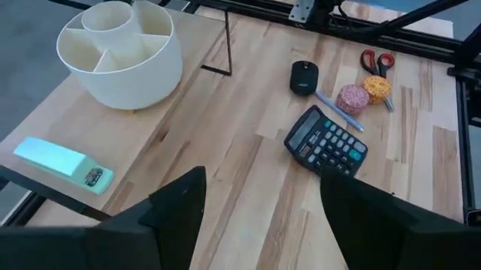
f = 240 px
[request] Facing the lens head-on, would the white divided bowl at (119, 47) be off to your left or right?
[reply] Right
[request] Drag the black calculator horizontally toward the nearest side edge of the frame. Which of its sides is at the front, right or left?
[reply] Right
